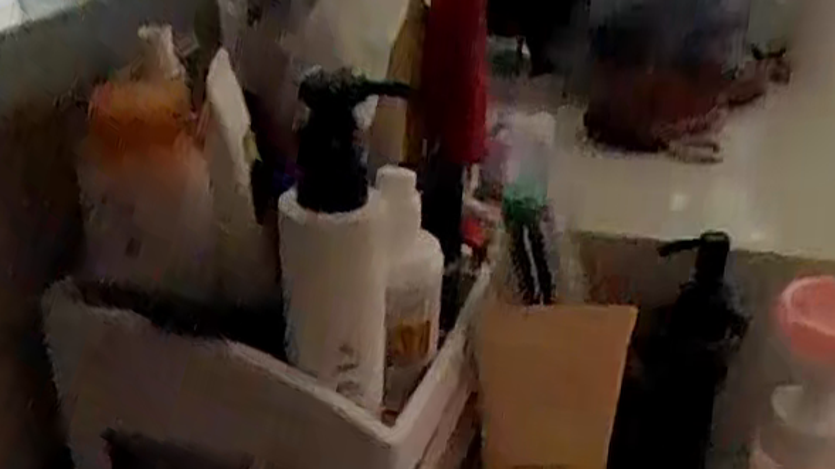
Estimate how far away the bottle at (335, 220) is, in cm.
38.1
